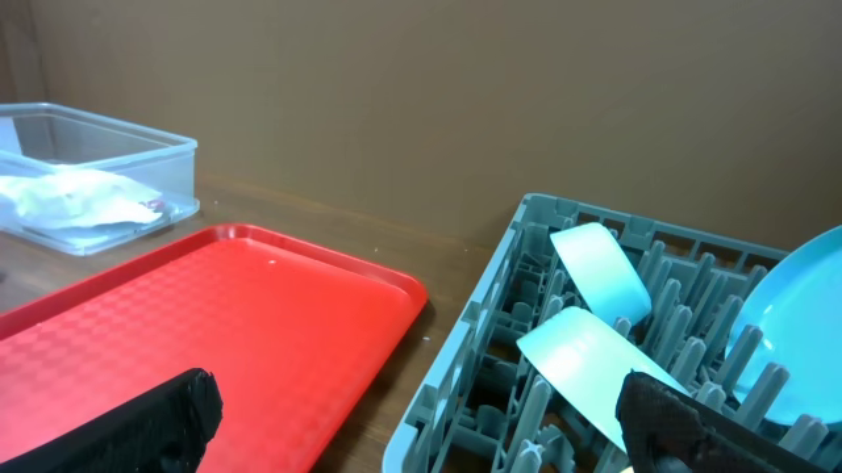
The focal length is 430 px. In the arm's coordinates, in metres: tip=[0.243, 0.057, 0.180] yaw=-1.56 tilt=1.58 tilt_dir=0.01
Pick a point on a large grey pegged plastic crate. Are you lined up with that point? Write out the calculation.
Large grey pegged plastic crate: at (487, 413)
Spot straight below the gripper: below the picture
Gap right in the picture: about 0.076 m
Gap up in the picture: about 0.161 m
Picture right, in the arm's axes = (cos(yaw), sin(yaw)) = (cos(-1.56), sin(-1.56)) = (0.011, -1.000)
Picture up, in the arm's axes = (-sin(yaw), cos(yaw)) = (1.000, 0.011)
Move = gap right * picture right + gap up * picture up = 0.076 * (0.011, -1.000) + 0.161 * (1.000, 0.011) = (0.162, -0.074) m
New position = tip + move = (0.243, 0.057) + (0.162, -0.074) = (0.405, -0.017) m
Distance to move = sqrt(0.162^2 + (-0.074)^2) = 0.178 m
Lined up (within 0.02 m)? 0.178 >= 0.02, so no
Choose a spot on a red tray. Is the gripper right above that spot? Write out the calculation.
Red tray: at (246, 304)
Spot straight below the gripper: below the picture
Gap right in the picture: about -0.147 m
Gap up in the picture: about 0.291 m
Picture right, in the arm's axes = (cos(yaw), sin(yaw)) = (cos(-1.56), sin(-1.56)) = (0.011, -1.000)
Picture up, in the arm's axes = (-sin(yaw), cos(yaw)) = (1.000, 0.011)
Move = gap right * picture right + gap up * picture up = -0.147 * (0.011, -1.000) + 0.291 * (1.000, 0.011) = (0.289, 0.150) m
New position = tip + move = (0.243, 0.057) + (0.289, 0.150) = (0.532, 0.207) m
Distance to move = sqrt(0.289^2 + 0.150^2) = 0.326 m
Lined up (within 0.02 m)? 0.326 >= 0.02, so no
